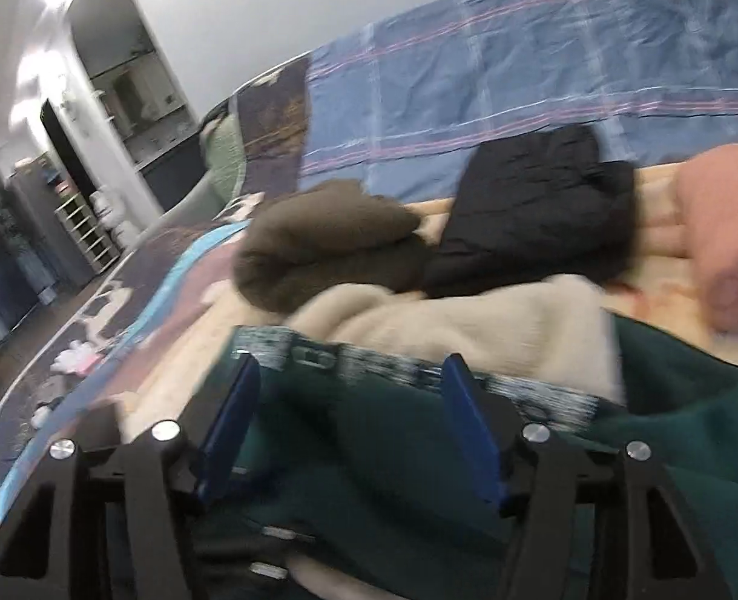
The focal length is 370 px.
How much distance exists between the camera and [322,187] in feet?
2.078

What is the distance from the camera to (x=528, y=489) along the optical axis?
0.218 ft

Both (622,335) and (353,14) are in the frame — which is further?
(353,14)

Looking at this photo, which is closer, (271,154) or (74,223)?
(271,154)

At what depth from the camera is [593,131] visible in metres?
0.414

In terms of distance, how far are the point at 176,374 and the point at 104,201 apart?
3.183 meters

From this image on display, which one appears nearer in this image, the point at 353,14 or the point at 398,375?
the point at 398,375

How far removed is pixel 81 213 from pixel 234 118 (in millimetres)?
3302

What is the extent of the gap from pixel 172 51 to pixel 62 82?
1.954 metres

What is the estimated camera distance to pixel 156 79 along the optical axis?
9.788 feet

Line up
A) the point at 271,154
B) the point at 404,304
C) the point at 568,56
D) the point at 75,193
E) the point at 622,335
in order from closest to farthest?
the point at 622,335 → the point at 404,304 → the point at 568,56 → the point at 271,154 → the point at 75,193

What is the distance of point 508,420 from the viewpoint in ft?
0.283

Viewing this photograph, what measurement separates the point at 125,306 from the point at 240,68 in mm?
1165

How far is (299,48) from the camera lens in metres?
1.144

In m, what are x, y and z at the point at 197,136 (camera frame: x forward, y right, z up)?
(2.973, -1.615, 1.521)

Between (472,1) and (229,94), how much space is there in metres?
1.193

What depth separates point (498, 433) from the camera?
82mm

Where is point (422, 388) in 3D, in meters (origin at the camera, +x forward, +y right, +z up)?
(0.222, 0.033, -0.054)

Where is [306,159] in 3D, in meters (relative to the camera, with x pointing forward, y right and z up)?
(1.060, -0.188, 0.426)

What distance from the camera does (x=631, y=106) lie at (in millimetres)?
591

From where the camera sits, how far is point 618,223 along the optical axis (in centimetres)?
30.5

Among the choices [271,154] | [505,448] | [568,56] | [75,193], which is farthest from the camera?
[75,193]

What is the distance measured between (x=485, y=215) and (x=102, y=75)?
409.2cm
